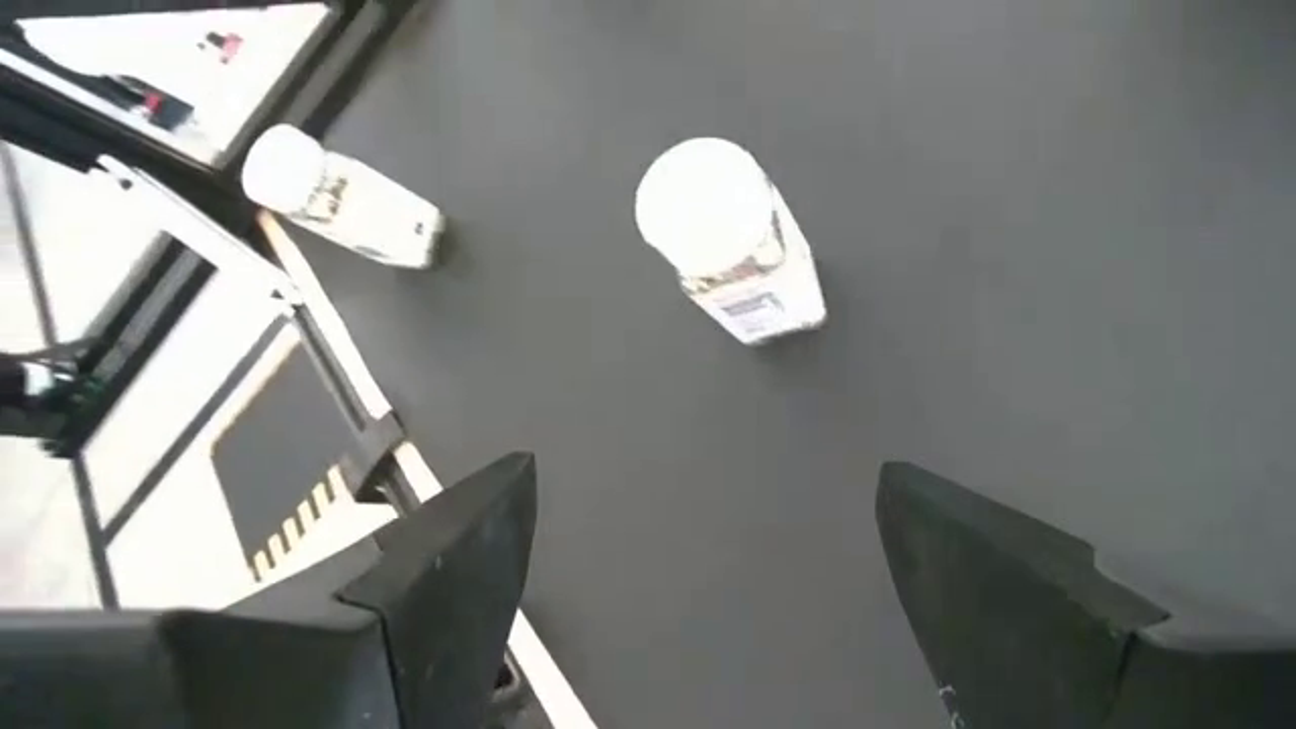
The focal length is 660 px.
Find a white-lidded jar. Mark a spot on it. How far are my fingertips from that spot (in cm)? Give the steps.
Where the fingertips would meet: at (713, 480), depth ~ 10.9 cm
White-lidded jar: at (316, 185), depth ~ 35.6 cm
Ahead = object depth - fingertip depth = 35.6 - 10.9 = 24.7 cm
Right of the fingertips ~ -19.2 cm
Down from the fingertips ~ -11.8 cm
Total distance = sqrt(ahead**2 + right**2 + down**2) = sqrt(24.7**2 + (-19.2)**2 + (-11.8)**2) = 33.4 cm
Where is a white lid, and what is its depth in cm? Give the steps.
Location: (703, 205)
Edges: (660, 252), (750, 156)
Apparent span = sqrt((750 - 660)**2 + (252 - 156)**2) = 132 px
Real span ~ 4.5 cm
Depth = focal length * real span / apparent span = 660 * 4.5 / 132 = 22.5 cm
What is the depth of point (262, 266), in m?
0.484
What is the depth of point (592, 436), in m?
0.350
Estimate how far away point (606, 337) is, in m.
0.360
